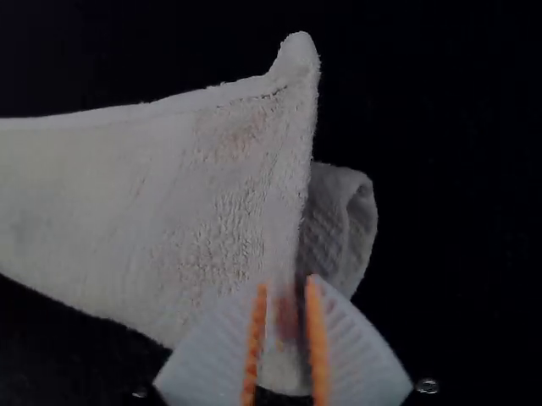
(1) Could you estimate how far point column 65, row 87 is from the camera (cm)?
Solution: 28.0 centimetres
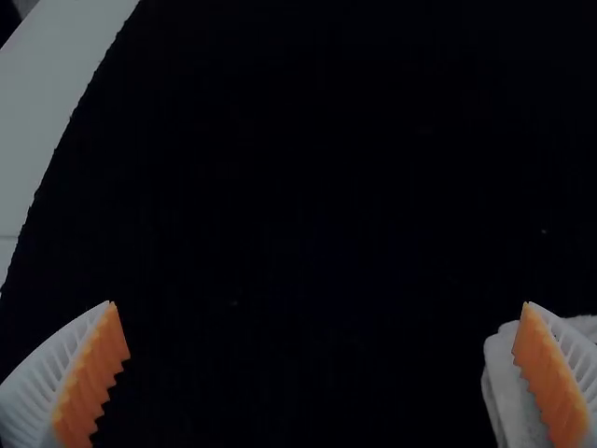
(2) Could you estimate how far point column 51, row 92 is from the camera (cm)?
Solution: 37.7 centimetres
